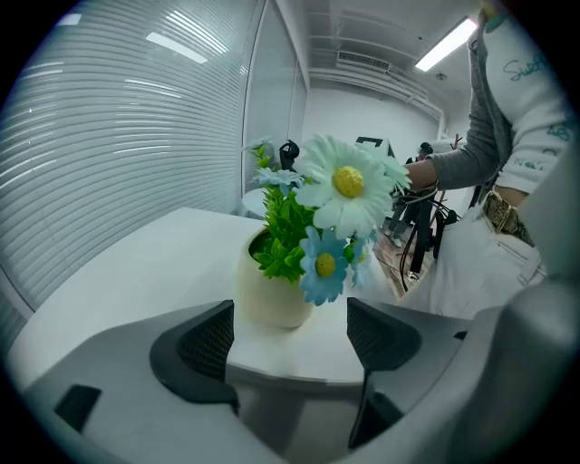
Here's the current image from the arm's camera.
camera range to pixel <192, 242> - 10.1in
more distant: pixel <198, 153> or pixel <372, 295> - Pixel <198, 153>
pixel <168, 278> camera distance - 6.6in
pixel <187, 169> camera distance - 18.1in
dist pixel <211, 218> to pixel <372, 295> - 16.8in
d(pixel <187, 169>, pixel <192, 242>) - 16.2in
